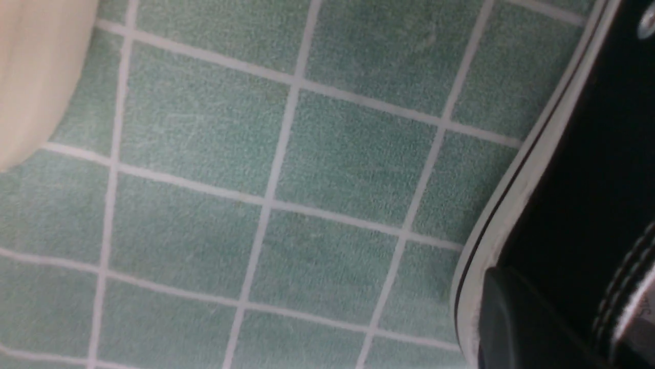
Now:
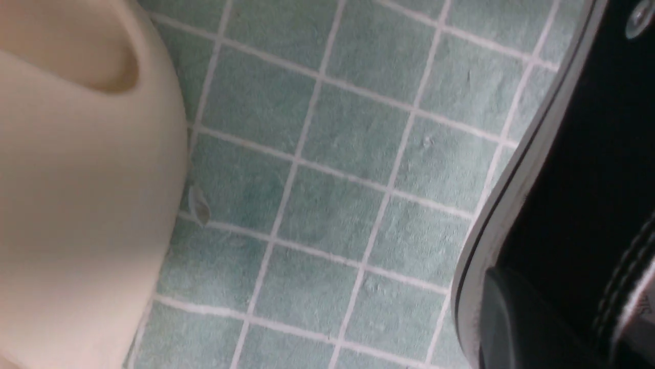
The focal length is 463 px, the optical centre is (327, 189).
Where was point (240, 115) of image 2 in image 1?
out of view
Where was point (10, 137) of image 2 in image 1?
out of view
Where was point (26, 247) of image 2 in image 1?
out of view
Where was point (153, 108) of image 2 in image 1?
out of view
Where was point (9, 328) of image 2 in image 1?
out of view
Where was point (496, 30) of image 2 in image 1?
out of view
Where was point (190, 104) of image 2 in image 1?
out of view
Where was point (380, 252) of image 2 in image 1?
out of view
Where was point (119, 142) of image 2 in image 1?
out of view
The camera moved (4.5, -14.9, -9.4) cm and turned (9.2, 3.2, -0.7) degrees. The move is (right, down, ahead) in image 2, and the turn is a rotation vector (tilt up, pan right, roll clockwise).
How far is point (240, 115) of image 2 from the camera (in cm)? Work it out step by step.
Same point in image 1: out of view, so can't triangulate
Estimated depth ≈ 21.9 cm
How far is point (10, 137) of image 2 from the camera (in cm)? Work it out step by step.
Same point in image 1: out of view, so can't triangulate
Estimated depth ≈ 15.2 cm
